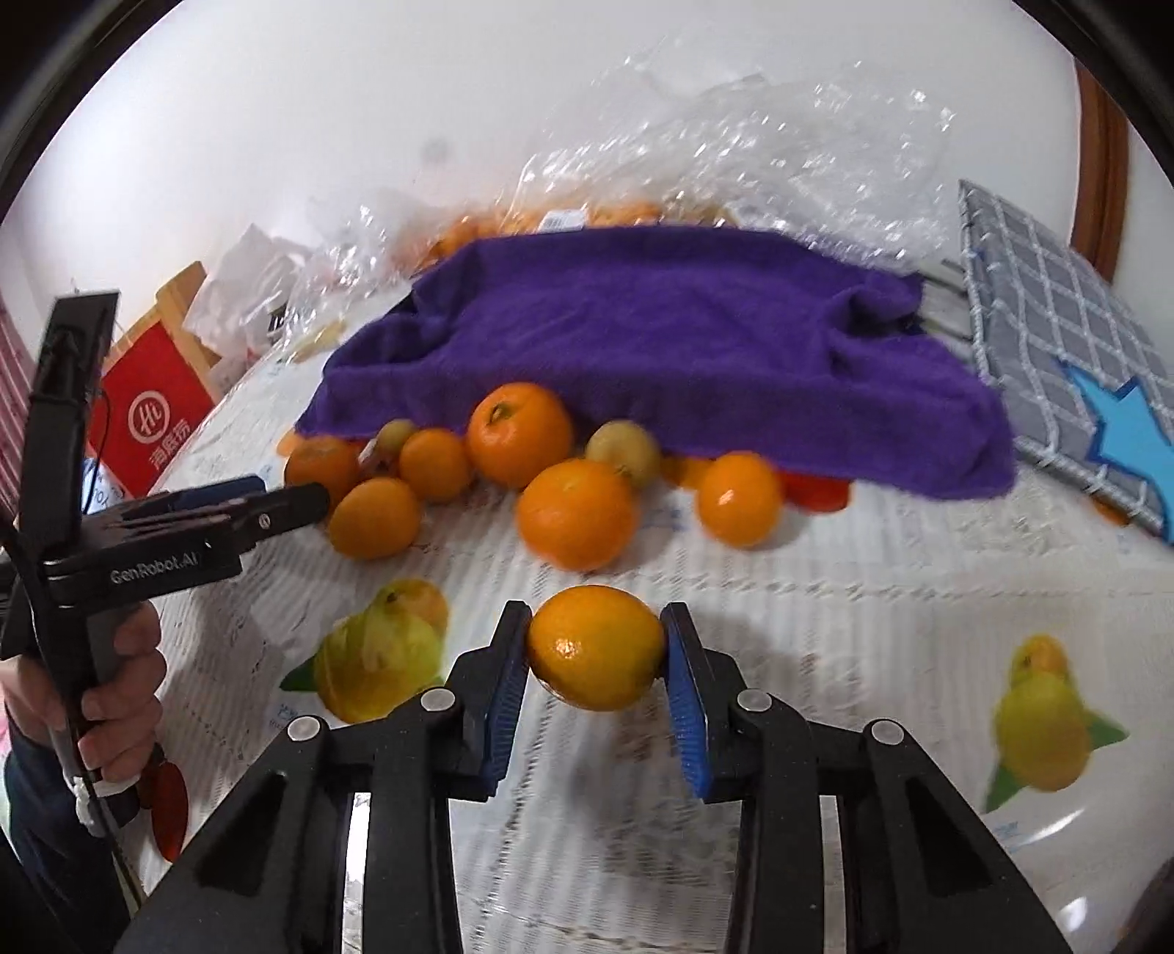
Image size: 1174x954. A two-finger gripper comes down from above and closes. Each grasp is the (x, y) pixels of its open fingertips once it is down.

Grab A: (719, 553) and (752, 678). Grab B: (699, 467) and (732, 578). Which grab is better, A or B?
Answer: B

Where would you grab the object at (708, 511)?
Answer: [[666, 503], [806, 525]]

